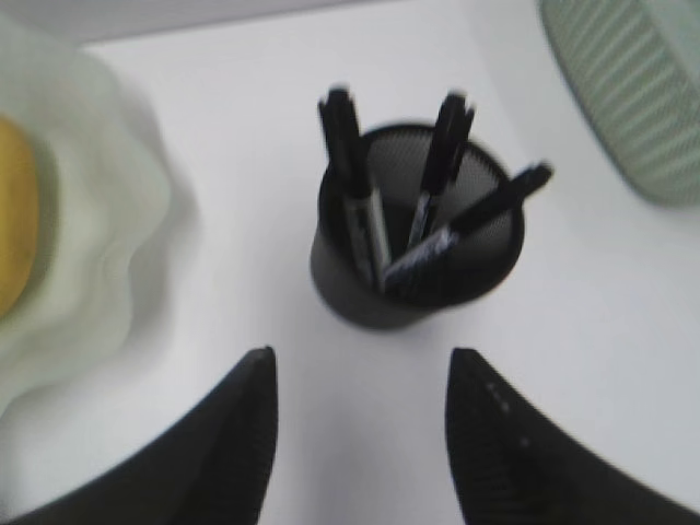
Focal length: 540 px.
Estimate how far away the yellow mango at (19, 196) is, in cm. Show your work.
Real span ≈ 8.1 cm
Edge pixels: (19, 128), (19, 295)
Span in the image = 295 − 128 = 167 px
Distance from the camera = focal length × real span / span in the image = 540 × 8.1 / 167 = 26.2 cm
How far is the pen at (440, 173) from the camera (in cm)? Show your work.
Real span ≈ 1.3 cm
Edge pixels: (424, 169), (456, 177)
Span in the image = √((456 − 424)² + (177 − 169)²) = 33 px
Distance from the camera = focal length × real span / span in the image = 540 × 1.3 / 33 = 21.3 cm
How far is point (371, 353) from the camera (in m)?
0.288
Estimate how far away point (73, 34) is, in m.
0.309
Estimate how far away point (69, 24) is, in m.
0.302
